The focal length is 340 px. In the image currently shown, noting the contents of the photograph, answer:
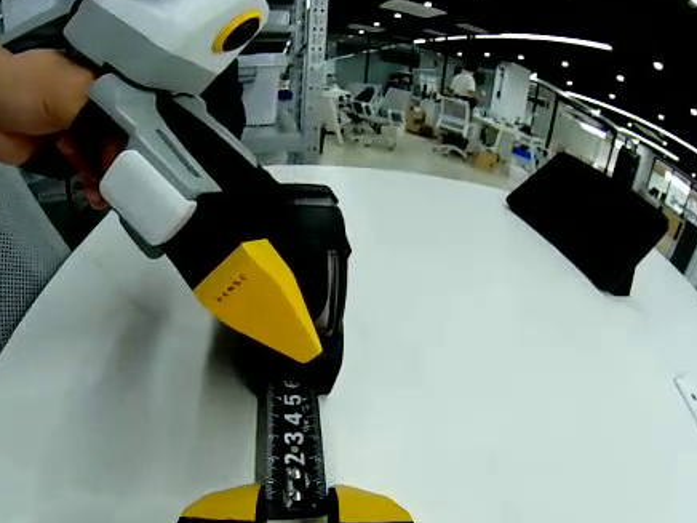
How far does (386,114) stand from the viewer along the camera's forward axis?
4323 mm

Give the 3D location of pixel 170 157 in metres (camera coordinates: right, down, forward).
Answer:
(-0.059, -0.039, 0.102)

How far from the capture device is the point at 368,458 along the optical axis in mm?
132

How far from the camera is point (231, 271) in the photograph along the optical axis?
0.357 feet

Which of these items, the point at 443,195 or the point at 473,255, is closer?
the point at 473,255

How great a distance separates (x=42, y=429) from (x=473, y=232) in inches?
16.26

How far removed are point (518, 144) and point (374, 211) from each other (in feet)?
15.240

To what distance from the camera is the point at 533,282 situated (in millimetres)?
290

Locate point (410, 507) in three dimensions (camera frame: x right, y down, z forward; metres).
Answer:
(0.030, 0.099, 0.112)

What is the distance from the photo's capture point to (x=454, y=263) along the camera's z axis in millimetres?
297

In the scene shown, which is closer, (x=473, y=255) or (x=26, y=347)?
(x=26, y=347)

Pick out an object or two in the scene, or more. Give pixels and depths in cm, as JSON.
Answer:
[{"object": "blade", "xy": [294, 448], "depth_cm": 11.4}]

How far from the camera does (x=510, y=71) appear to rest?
438.7 cm

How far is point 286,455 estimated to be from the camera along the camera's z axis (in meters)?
0.110

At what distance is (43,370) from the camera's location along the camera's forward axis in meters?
0.136

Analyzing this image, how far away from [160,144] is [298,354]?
0.303 ft

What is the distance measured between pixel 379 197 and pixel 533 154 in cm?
469.3

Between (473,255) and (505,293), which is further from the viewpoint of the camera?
(473,255)
